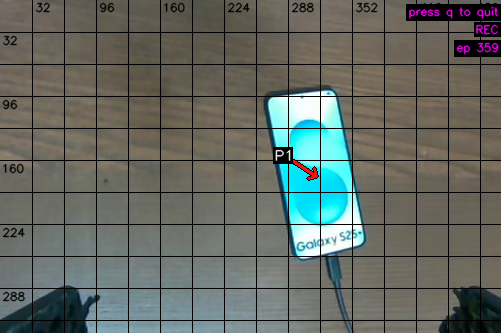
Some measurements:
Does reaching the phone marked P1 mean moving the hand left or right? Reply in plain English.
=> The phone marked P1? right.
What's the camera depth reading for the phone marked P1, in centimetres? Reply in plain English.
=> Roughly 38.7 cm.
